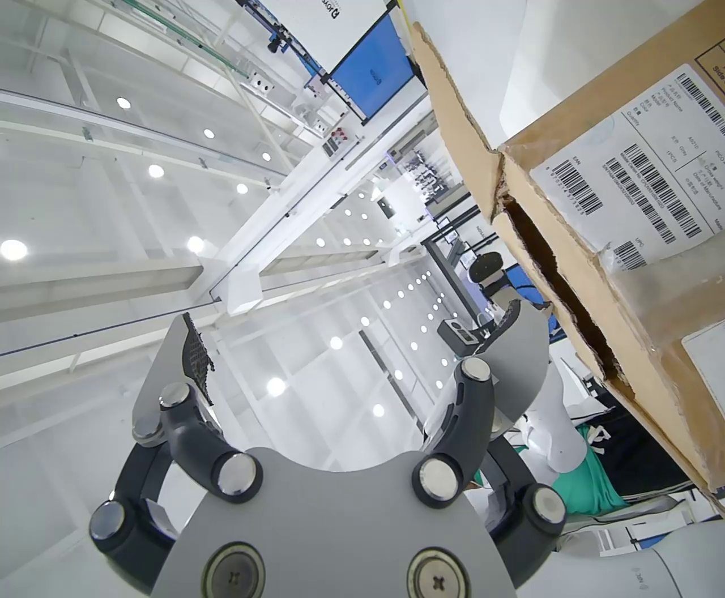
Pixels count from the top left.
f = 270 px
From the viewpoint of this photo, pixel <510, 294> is 43.6 cm away.
